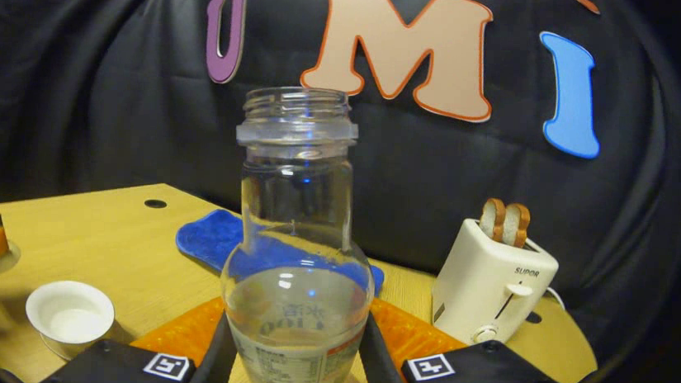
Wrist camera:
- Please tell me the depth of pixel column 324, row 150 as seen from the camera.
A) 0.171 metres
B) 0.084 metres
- B
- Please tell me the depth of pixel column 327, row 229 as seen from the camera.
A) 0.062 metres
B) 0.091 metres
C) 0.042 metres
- B
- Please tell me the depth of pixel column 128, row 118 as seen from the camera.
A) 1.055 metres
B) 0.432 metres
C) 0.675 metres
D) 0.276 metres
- C
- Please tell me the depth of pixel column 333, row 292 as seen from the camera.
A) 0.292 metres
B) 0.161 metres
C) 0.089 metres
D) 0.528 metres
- C
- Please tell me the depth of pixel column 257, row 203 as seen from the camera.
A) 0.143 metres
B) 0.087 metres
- B
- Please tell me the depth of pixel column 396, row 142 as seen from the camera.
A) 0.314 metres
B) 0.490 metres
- B
